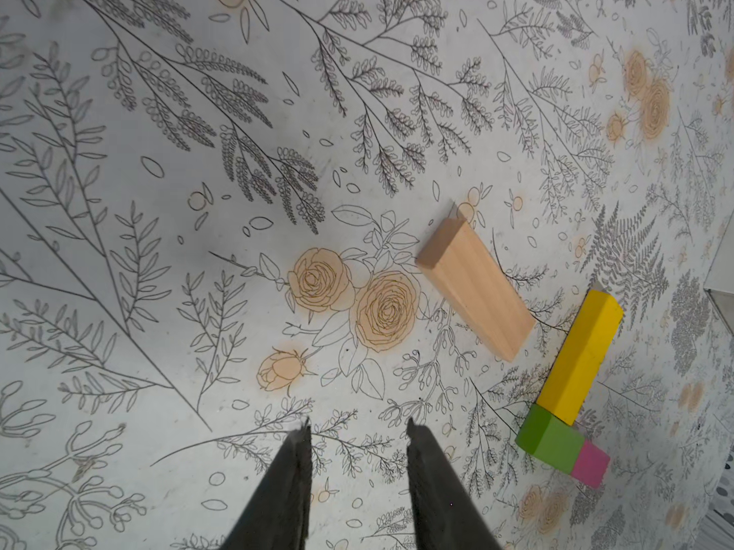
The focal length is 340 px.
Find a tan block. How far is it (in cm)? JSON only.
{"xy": [474, 288], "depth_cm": 17.7}
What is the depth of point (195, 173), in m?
0.119
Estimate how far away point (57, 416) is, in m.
0.112
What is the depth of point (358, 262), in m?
0.157
